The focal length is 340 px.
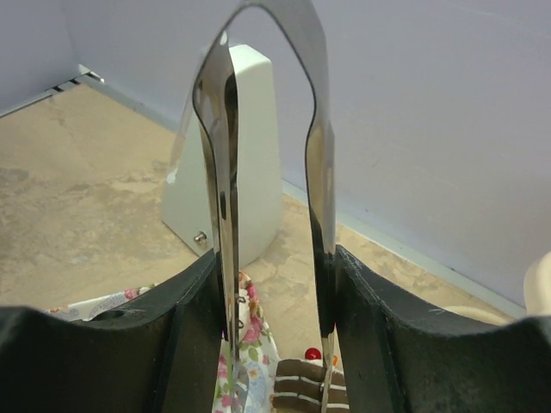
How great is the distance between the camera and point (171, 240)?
358 millimetres

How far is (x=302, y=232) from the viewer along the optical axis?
393 mm

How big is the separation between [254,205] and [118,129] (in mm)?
273

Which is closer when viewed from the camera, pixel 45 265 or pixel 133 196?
pixel 45 265

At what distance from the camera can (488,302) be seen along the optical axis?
0.38 metres

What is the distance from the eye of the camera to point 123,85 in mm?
536

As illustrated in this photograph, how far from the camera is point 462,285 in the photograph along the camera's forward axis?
0.39 meters

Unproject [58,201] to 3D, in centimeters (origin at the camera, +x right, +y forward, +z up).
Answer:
(-24.6, 36.7, 1.1)

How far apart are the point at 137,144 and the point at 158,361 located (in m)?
0.43

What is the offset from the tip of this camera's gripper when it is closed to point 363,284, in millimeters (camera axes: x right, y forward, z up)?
(25, -52, -3)

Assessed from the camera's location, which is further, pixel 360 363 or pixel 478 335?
pixel 360 363

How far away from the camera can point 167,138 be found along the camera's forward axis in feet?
1.51

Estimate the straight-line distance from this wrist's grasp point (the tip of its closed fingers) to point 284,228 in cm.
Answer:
24.4

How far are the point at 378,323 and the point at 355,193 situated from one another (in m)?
0.36

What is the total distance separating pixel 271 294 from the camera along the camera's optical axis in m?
0.34

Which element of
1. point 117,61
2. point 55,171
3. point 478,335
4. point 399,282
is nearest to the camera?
point 478,335

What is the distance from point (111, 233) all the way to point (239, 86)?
0.740 feet

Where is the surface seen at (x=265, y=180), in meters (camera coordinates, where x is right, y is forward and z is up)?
(-0.015, 0.299, 0.028)

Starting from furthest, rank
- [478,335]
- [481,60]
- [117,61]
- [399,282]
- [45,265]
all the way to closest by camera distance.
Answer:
[117,61] → [399,282] → [45,265] → [481,60] → [478,335]

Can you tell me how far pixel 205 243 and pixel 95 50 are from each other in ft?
1.34

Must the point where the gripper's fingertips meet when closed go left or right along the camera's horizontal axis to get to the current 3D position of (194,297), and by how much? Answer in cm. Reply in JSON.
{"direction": "left", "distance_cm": 2.2}

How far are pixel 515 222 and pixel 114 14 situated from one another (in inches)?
21.90

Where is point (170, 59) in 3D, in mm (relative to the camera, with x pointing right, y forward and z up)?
(-151, 455, 206)

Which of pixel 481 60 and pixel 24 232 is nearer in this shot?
pixel 481 60

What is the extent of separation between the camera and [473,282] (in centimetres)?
39.4

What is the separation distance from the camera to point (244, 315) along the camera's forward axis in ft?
0.95

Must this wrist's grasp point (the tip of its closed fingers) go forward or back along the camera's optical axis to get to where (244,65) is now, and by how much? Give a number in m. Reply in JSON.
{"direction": "forward", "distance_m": 0.071}
